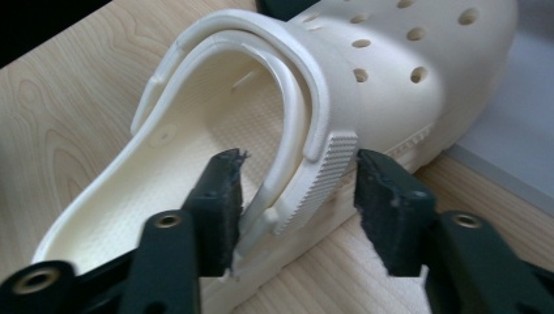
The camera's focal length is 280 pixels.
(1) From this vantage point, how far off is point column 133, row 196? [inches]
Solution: ~6.1 in
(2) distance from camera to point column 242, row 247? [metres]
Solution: ~0.096 m
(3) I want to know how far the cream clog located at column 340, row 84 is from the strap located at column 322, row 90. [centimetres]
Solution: ~0.8 cm
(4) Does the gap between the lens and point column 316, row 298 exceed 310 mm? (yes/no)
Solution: No
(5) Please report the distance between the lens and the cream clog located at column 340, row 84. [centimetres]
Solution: ~8.2 cm
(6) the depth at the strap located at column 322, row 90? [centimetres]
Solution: ~8.8 cm
